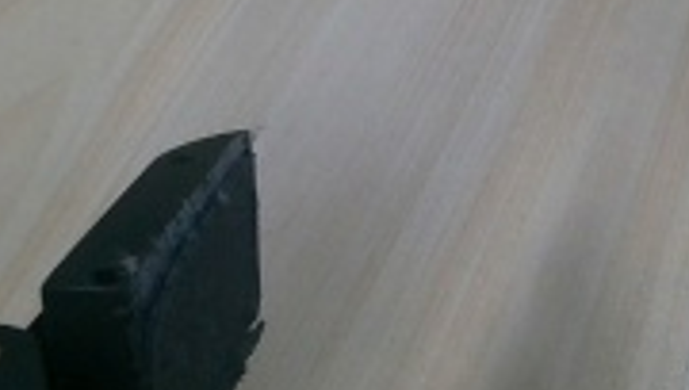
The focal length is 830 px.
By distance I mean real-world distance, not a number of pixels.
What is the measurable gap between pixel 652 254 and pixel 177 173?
0.108 meters

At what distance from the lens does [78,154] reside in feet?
0.624

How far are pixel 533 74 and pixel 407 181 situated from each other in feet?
0.131

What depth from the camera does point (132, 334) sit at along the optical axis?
0.072 m

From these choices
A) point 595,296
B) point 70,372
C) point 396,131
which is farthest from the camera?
point 396,131

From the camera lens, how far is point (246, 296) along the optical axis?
0.100 metres

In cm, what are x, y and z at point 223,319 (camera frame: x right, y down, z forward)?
(-1.3, 1.3, 9.2)

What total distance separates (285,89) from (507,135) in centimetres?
5.2

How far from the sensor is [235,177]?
0.313 feet

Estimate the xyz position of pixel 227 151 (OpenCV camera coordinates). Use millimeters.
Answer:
(-13, -5, 96)

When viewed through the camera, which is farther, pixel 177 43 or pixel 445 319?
pixel 177 43

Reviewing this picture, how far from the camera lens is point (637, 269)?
0.531ft

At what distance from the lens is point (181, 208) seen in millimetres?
84

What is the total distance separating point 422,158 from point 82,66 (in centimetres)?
8.4

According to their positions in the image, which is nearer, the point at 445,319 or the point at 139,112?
the point at 445,319

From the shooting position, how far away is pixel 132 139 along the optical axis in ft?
0.625

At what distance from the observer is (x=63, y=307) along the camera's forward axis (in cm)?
7.2

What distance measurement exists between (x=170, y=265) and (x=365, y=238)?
0.317 feet

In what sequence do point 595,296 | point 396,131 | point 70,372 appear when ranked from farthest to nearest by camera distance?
1. point 396,131
2. point 595,296
3. point 70,372

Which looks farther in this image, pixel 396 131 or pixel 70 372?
pixel 396 131

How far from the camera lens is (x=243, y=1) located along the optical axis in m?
0.206

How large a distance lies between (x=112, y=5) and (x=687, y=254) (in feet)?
0.483

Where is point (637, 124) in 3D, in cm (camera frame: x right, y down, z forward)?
(6.5, -1.6, 17.7)
